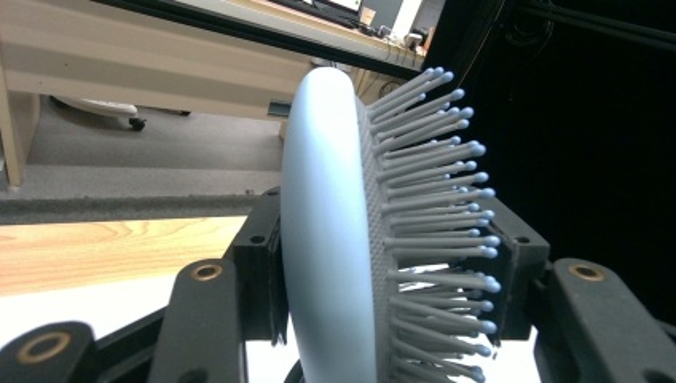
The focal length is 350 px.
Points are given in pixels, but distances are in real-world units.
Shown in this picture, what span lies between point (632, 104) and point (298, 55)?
1.077 m

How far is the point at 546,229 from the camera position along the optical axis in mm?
1220

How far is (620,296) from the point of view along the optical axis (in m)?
0.064

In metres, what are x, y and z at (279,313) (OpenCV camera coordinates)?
(-0.014, 0.029, 0.083)

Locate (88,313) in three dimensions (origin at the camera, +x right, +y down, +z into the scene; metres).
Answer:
(-0.167, 0.082, 0.229)

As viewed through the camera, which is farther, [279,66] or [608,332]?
[279,66]

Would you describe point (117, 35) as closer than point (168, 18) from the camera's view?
No

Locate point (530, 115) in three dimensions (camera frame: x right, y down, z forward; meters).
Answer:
(0.707, -0.280, 1.272)

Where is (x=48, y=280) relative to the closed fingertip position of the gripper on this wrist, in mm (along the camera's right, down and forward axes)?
(-226, 59, 143)

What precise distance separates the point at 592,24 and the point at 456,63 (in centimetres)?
40.6

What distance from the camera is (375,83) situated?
5.059 ft

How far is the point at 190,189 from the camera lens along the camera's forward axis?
4.614ft

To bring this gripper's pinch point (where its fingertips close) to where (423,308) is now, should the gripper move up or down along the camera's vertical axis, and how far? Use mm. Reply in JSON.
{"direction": "down", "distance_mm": 19}

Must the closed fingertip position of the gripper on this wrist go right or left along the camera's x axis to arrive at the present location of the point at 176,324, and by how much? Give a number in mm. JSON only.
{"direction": "left", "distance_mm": 37}

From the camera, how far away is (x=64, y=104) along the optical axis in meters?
1.600

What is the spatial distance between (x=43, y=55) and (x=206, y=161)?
0.713 metres

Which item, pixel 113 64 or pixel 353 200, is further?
pixel 113 64

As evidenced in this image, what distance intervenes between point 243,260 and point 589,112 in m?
1.337

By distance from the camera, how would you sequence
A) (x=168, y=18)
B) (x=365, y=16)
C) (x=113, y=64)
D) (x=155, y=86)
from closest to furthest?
(x=168, y=18), (x=113, y=64), (x=155, y=86), (x=365, y=16)

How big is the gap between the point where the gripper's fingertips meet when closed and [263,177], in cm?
158.6

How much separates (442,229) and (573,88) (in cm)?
134.3

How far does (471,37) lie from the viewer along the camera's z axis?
1222 mm

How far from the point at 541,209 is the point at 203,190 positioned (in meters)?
1.301

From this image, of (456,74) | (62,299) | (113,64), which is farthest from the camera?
(456,74)

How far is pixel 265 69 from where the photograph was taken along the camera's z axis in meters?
1.285

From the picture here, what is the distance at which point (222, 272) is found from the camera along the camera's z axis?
0.239 feet

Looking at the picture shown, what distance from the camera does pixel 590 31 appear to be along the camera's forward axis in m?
1.071
